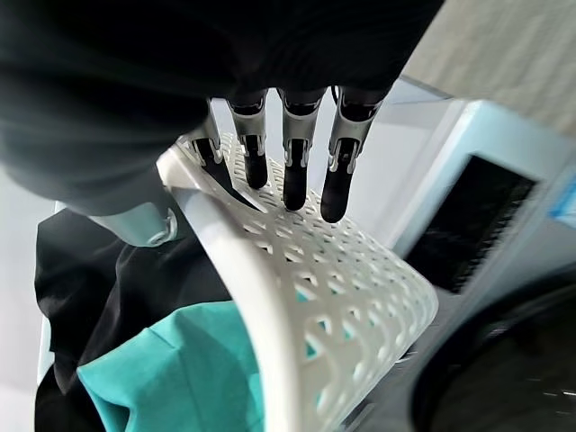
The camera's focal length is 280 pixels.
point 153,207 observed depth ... 8 cm
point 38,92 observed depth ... 4 cm
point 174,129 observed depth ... 6 cm
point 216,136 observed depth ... 14 cm
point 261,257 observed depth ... 9 cm
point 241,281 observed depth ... 9 cm
